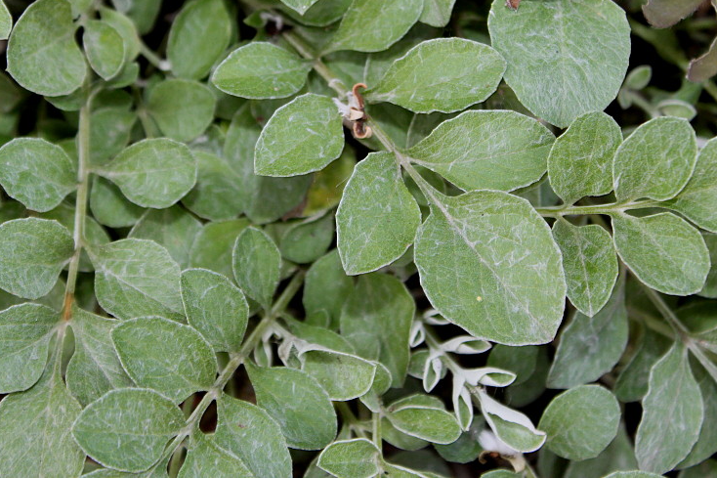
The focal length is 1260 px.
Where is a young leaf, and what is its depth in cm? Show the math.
Pixel: (492, 268)
Edge pixels: (434, 195), (553, 336)
Size in the image = √((553 − 434)² + (336 − 195)²) = 185 px
Real size ≈ 2.9 cm
Distance from the camera = focal length × real size ÷ size in the image = 1260 × 2.9 ÷ 185 = 19.8 cm
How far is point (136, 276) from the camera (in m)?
0.216
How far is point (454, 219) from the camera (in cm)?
20.8
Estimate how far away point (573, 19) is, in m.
0.220
